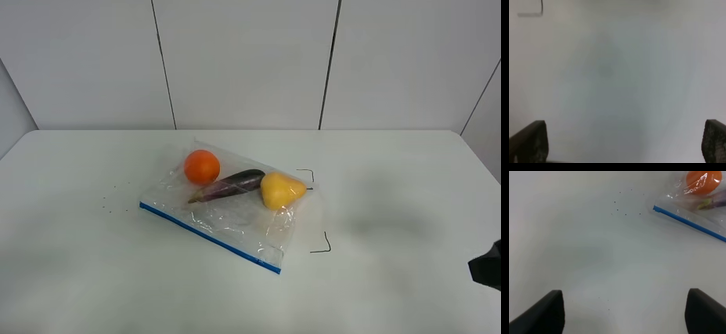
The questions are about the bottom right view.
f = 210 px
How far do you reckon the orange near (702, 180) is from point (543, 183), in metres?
About 0.298 m

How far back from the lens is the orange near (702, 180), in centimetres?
About 37.1 cm

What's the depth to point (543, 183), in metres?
About 0.418 m

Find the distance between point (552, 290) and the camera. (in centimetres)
About 33.3 cm

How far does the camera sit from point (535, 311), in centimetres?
About 9.6 cm

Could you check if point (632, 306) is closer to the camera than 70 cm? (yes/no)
Yes

